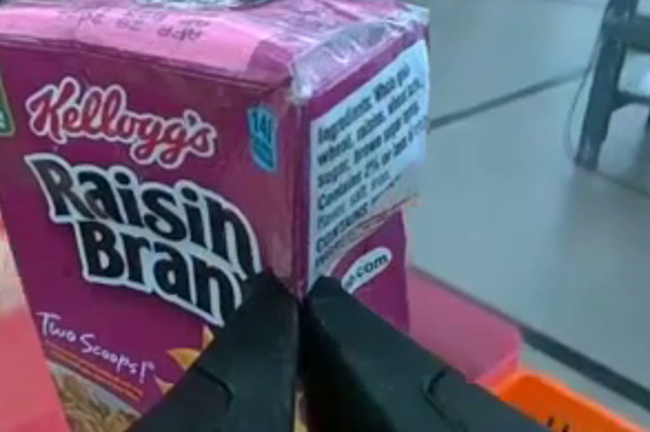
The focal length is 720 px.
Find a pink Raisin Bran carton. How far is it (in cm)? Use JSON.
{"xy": [196, 100], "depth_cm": 10.3}
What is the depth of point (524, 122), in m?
2.938
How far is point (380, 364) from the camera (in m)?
0.075
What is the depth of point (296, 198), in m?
0.099
